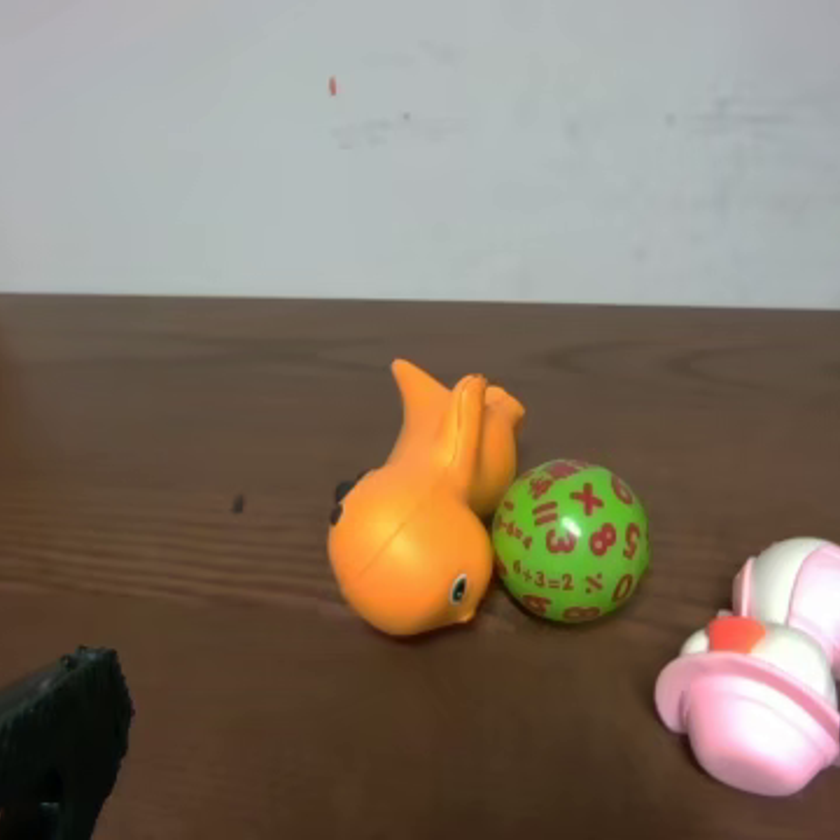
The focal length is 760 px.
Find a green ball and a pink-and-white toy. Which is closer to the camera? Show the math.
Green ball: at (568, 521), depth ≈ 29.6 cm
Pink-and-white toy: at (743, 696), depth ≈ 24.4 cm
Compare the depths: 24.4 < 29.6
Closer to the camera: pink-and-white toy
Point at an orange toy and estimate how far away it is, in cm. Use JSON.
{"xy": [407, 540], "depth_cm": 29.5}
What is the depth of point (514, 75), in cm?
54.5
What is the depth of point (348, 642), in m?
0.323
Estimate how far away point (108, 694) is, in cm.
9.5
